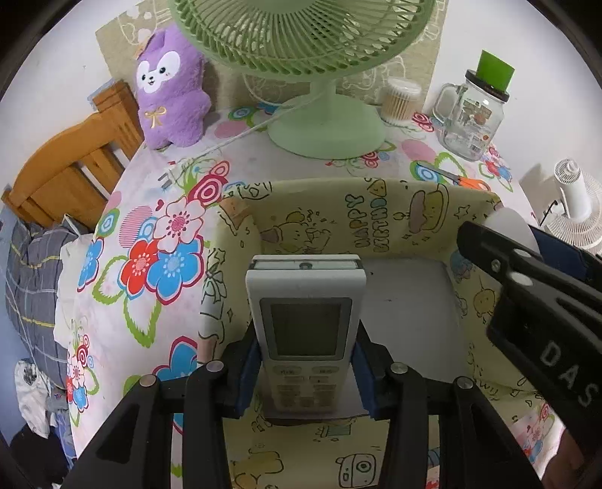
Estimate how far from the lens pixel 293,79 is.
[A] 30.0cm
[B] 17.2cm
B

How long would a straight line from pixel 293,79 to pixel 426,372 be?
[A] 29.5cm
[B] 13.5cm
A

Tell which is farther away: pixel 407,257 or pixel 206,351.
[A] pixel 407,257
[B] pixel 206,351
A

Need to know if pixel 426,372 is further from the camera than pixel 281,384.
[A] No
[B] Yes
B

Please tell me the depth of pixel 259,359 as seen from the camera.
[A] 15.8cm
[B] 9.5cm
[C] 26.2cm
B

What distance separates pixel 352,459 from the camera?
[A] 4.3cm
[B] 7.4cm
B

Could you work out the distance between pixel 281,384 and pixel 206,351?
[A] 2.8cm
[B] 1.8cm
[C] 4.4cm
C

